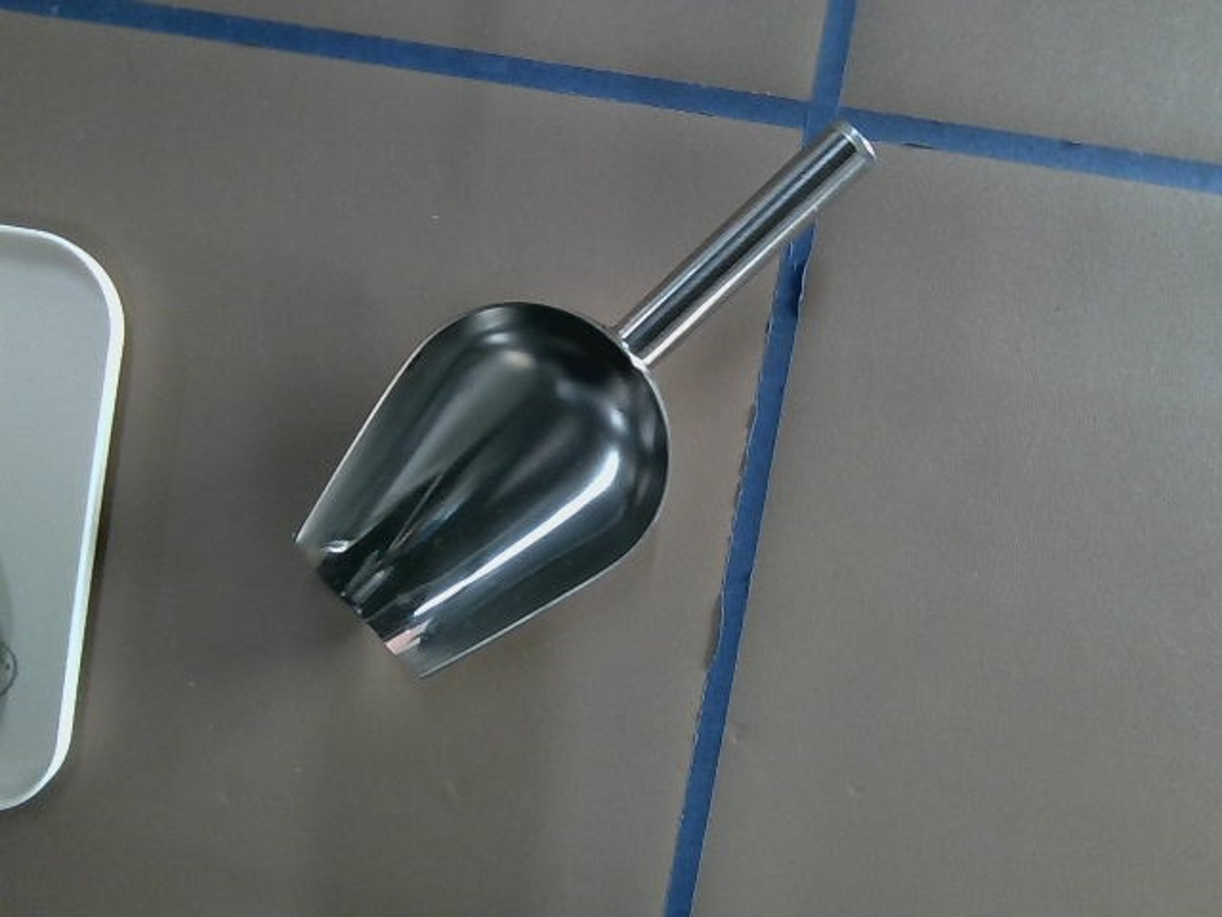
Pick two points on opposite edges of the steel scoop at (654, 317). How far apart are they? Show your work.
Actual size: about 23.6 cm
Opposite edges: (358, 614), (847, 125)
Apparent size = sqrt((847 - 358)^2 + (614 - 125)^2) = 692 px
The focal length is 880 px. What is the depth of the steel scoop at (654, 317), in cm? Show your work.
Distance from the camera = focal length * actual size / apparent size = 880 * 23.6 / 692 = 30.0 cm
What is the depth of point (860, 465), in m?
0.325
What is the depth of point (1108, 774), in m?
0.328
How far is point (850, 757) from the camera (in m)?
0.333
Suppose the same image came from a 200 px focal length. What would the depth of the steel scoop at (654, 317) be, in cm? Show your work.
Distance from the camera = focal length * actual size / apparent size = 200 * 23.6 / 692 = 6.8 cm
